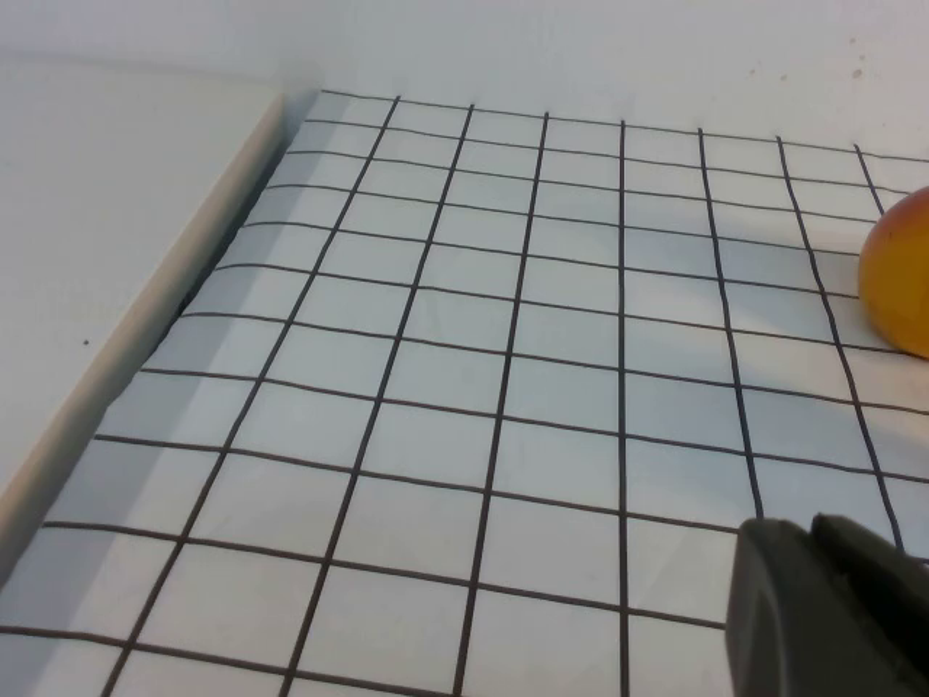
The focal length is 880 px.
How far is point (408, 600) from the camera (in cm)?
25.5
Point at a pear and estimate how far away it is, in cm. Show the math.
Position in the image: (900, 283)
Endpoints: (894, 205), (894, 347)
Span in the image = 347 - 205 = 142 px
Actual span: about 5.8 cm
Depth = focal length * actual span / span in the image = 880 * 5.8 / 142 = 35.9 cm
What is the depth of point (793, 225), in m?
0.428
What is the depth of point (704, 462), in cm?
30.5
